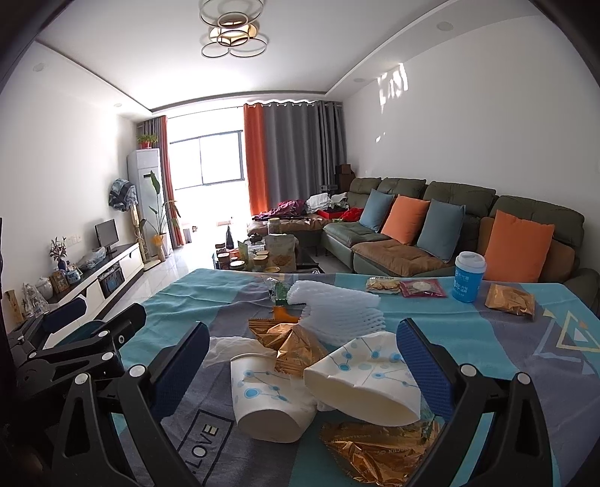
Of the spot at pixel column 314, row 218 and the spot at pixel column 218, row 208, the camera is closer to the spot at pixel column 314, row 218.
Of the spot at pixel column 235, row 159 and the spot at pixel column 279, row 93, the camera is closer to the spot at pixel column 279, row 93.
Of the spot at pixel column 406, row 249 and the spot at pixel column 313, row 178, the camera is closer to the spot at pixel column 406, row 249.
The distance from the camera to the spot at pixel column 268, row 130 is ten feet.
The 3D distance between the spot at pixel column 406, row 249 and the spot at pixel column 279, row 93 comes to nine feet.
